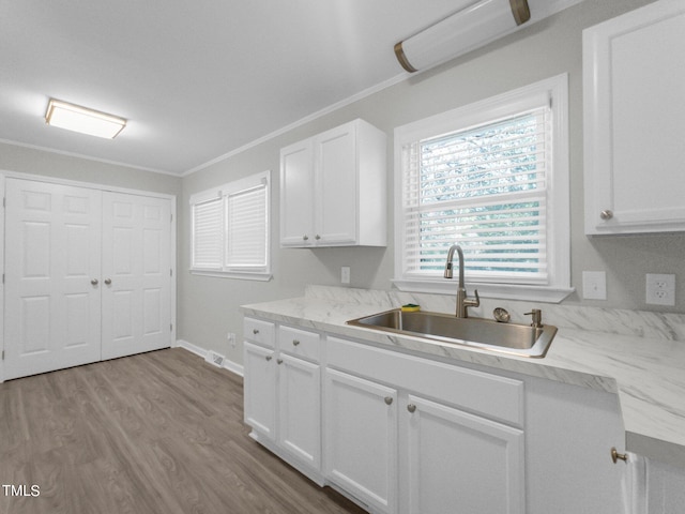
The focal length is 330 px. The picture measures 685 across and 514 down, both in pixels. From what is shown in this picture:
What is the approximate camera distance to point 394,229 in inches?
86.9

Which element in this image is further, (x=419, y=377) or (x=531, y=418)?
(x=419, y=377)

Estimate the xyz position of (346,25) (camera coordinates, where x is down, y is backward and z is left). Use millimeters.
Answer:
(-1259, -1770, -20)

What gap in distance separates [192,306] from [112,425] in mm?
2055

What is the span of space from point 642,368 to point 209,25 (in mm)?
2411

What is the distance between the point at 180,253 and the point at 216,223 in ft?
3.52

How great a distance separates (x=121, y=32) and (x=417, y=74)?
5.73ft

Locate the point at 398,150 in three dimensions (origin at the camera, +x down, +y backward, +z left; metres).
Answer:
(-0.71, -2.19, -0.38)

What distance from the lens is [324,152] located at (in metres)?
2.23

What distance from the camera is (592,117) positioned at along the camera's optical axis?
1.23m

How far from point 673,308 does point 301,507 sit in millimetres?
1927

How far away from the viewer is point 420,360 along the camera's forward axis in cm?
135

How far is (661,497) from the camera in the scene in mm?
597

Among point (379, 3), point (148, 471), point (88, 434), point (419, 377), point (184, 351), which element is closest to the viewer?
point (419, 377)

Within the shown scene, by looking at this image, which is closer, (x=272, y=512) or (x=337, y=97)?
(x=272, y=512)

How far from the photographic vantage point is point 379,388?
1492 mm

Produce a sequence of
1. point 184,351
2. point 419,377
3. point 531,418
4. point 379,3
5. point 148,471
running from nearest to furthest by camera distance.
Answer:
point 531,418 < point 419,377 < point 379,3 < point 148,471 < point 184,351

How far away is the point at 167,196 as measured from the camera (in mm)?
4562

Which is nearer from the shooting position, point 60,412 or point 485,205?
point 485,205

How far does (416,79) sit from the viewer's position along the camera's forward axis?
2125 millimetres

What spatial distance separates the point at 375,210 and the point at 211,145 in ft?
7.76

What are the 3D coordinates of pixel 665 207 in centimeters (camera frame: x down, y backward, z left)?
(-17, -110, -109)

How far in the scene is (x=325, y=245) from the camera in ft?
7.39
